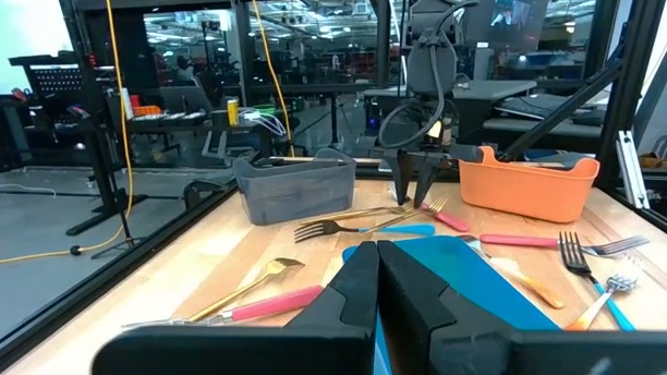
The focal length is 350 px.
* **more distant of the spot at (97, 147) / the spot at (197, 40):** The spot at (197, 40).
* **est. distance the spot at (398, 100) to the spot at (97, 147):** 8 ft.
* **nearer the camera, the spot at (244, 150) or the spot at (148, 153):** The spot at (244, 150).
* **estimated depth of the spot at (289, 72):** 12 ft.
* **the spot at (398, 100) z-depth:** 4 ft.
